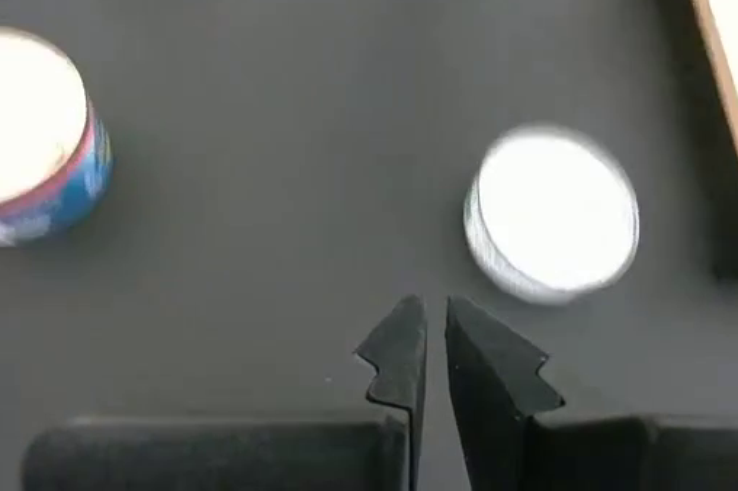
L/R offset from the fingertips to the whitish tin seen at column 552, row 217 - 2.7 inches right
the whitish tin seen at column 552, row 217 forward distance from tips along the gripper's axis - 5.0 inches
